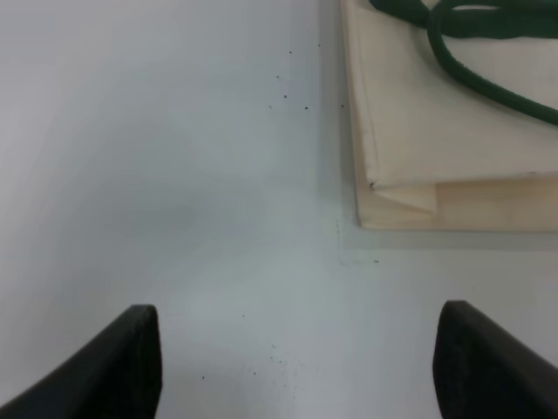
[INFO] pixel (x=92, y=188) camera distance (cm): 44
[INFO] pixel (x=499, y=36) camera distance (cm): 51
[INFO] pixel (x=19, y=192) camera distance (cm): 43
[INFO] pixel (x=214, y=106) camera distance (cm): 49
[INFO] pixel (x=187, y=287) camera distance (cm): 39
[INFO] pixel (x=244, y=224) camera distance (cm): 42
